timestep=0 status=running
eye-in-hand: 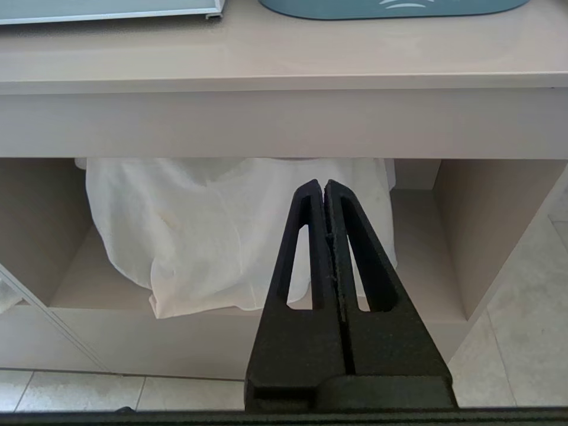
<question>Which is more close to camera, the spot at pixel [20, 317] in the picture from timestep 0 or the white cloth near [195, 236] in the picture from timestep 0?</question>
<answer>the white cloth near [195, 236] in the picture from timestep 0</answer>
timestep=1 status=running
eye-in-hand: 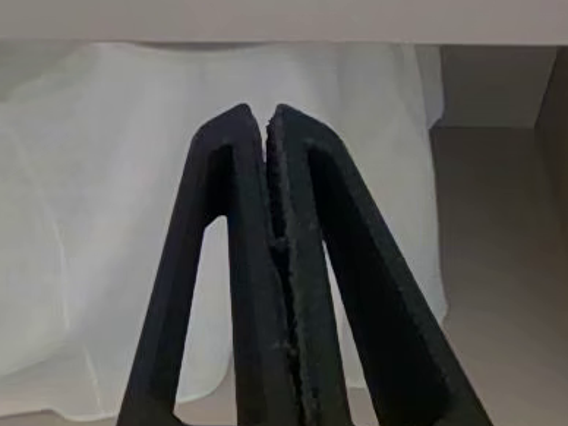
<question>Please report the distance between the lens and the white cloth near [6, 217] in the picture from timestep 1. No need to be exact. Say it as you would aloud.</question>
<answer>sixty-five centimetres</answer>
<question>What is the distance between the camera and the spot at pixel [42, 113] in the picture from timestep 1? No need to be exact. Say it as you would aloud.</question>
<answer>fifty-nine centimetres</answer>
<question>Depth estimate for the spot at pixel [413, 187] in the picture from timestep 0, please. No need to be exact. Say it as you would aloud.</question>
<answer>ninety centimetres</answer>
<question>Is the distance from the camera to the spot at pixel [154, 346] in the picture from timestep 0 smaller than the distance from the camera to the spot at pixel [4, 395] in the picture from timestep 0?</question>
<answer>yep</answer>
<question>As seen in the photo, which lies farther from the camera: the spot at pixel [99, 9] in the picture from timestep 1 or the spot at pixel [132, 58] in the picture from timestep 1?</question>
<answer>the spot at pixel [132, 58] in the picture from timestep 1</answer>
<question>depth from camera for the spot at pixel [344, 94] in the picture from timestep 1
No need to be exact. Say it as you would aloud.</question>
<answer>sixty centimetres</answer>
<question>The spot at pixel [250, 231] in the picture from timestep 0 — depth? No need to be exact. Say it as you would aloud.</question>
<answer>sixty-four centimetres</answer>
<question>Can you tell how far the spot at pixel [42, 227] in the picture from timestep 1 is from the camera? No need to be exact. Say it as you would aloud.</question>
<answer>sixty-five centimetres</answer>
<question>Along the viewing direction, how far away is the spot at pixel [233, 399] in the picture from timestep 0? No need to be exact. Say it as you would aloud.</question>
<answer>one hundred centimetres</answer>
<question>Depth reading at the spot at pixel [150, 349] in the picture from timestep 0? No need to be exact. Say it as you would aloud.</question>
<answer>ninety centimetres</answer>
